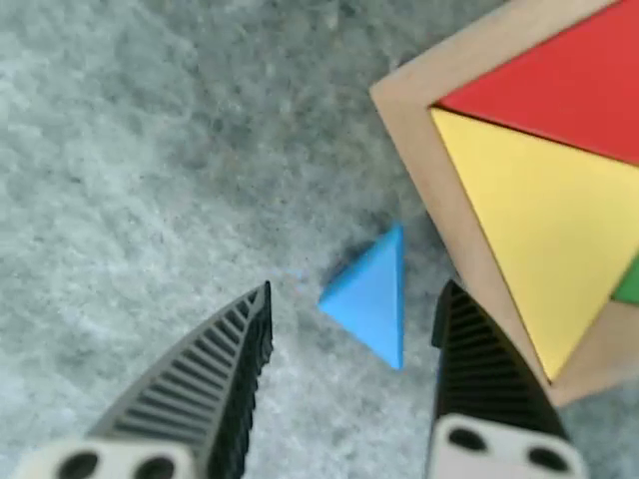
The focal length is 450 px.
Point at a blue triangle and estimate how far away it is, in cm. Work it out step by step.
Pixel: (371, 295)
Endpoints: (320, 295), (403, 295)
Size in the image = 403 - 320 = 83 px
True size ~ 2.4 cm
Depth = focal length * true size / size in the image = 450 * 2.4 / 83 = 13.0 cm
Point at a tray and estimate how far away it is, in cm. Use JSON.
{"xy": [419, 150], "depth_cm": 11.6}
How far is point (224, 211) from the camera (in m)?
0.128
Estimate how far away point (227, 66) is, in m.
0.111
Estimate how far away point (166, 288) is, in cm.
14.1
